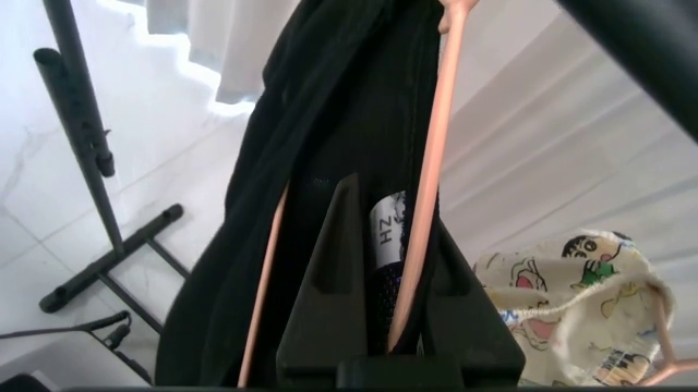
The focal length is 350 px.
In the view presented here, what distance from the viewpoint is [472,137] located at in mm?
916

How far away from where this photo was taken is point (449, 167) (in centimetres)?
102.5

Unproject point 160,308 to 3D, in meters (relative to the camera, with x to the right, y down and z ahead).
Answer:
(-0.522, 0.326, 0.979)

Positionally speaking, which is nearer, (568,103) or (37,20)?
(568,103)

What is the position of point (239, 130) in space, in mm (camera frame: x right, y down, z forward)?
(-395, -232, 1295)

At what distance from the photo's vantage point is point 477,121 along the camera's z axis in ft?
2.890

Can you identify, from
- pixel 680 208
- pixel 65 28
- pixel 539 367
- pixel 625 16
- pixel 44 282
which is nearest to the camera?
pixel 625 16

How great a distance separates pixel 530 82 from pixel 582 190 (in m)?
0.293

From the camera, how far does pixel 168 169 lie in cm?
114.3

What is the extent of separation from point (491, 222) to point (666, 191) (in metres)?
0.412

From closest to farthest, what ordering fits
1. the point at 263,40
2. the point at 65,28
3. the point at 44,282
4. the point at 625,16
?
the point at 625,16 < the point at 65,28 < the point at 44,282 < the point at 263,40

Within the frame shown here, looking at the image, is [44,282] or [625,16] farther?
[44,282]

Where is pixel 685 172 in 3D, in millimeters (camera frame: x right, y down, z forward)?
(663, -39, 681)

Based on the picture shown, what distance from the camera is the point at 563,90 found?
0.721 m

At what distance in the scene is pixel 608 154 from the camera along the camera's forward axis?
74.5 centimetres

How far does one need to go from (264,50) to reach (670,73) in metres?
1.168

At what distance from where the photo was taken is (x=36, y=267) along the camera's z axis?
2.958 feet

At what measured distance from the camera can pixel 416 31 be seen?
0.136m

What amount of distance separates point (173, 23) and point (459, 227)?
1.272 meters

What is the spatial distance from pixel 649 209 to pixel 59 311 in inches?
56.36

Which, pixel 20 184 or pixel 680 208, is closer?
pixel 680 208

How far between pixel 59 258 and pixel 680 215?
1.491 metres

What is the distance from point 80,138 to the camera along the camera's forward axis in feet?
1.701
